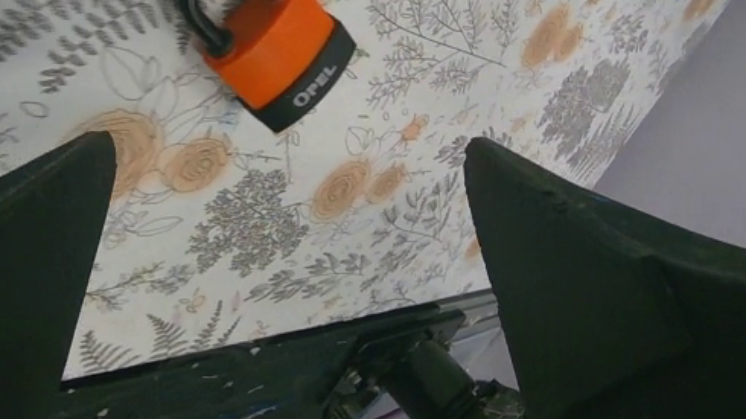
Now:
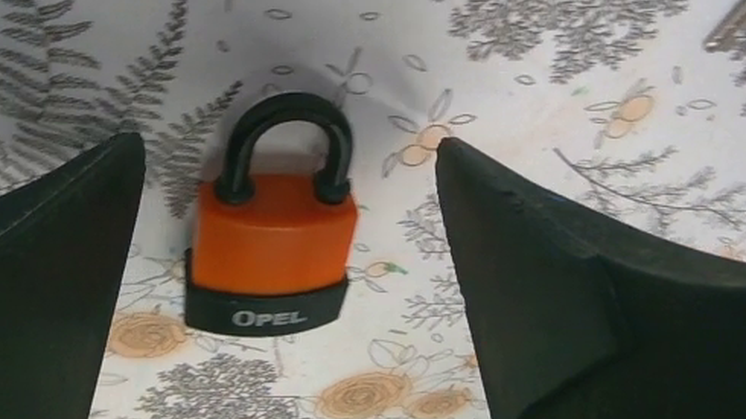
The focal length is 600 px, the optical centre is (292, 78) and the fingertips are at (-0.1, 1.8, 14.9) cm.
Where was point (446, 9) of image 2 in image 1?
out of view
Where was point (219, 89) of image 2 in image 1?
out of view
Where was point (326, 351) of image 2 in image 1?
[319, 147]
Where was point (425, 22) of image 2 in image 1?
out of view
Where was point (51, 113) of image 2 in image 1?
out of view
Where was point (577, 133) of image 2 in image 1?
out of view
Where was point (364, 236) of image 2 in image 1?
[345, 26]
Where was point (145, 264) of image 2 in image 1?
[203, 85]
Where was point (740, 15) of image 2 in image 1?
out of view
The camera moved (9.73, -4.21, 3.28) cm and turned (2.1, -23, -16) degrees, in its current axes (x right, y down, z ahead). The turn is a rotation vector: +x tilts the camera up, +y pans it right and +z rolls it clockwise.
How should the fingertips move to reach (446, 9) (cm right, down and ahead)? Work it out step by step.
Match in image 1: out of view, so can't triangulate
Depth by eye ≈ 14.1 cm
Right of the camera = (x - centre x) · depth / focal length = (446 - 292) · 14.1 / 600 = 3.6 cm
Down from the camera = (y - centre y) · depth / focal length = (9 - 78) · 14.1 / 600 = -1.6 cm
Offset = (right, down, depth) - fingertips = (3.6, -1.6, 14.1) - (-0.1, 1.8, 14.9) = (3.7, -3.4, -0.8) cm
Between the fingers? no
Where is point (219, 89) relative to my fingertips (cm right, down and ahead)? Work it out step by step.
Match in image 1: out of view, so can't triangulate
Depth by eye ≈ 14.4 cm
Right of the camera = (x - centre x) · depth / focal length = (219 - 292) · 14.4 / 600 = -1.8 cm
Down from the camera = (y - centre y) · depth / focal length = (89 - 78) · 14.4 / 600 = 0.3 cm
Offset = (right, down, depth) - fingertips = (-1.8, 0.3, 14.4) - (-0.1, 1.8, 14.9) = (-1.7, -1.5, -0.5) cm
Between the fingers? maybe
